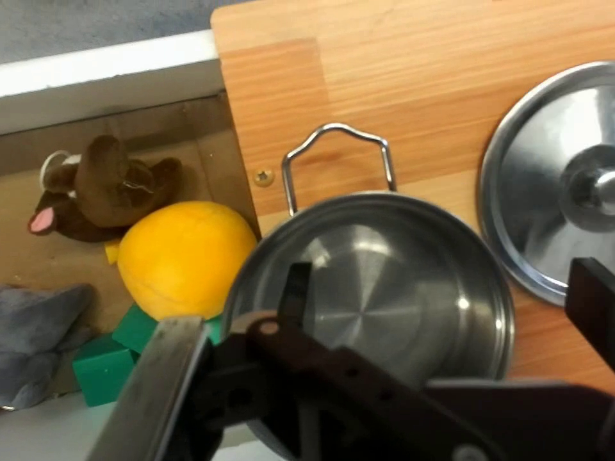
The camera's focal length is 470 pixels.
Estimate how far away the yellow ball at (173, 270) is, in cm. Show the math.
Real span ≈ 6.3 cm
Endpoints: (151, 315), (209, 202)
Span in the image = √((209 − 151)² + (315 − 202)²) = 127 px
Distance = focal length × real span ÷ span in the image = 470 × 6.3 ÷ 127 = 23.3 cm
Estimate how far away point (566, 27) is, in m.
0.194
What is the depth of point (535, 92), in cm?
19.5
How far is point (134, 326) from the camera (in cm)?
26.7
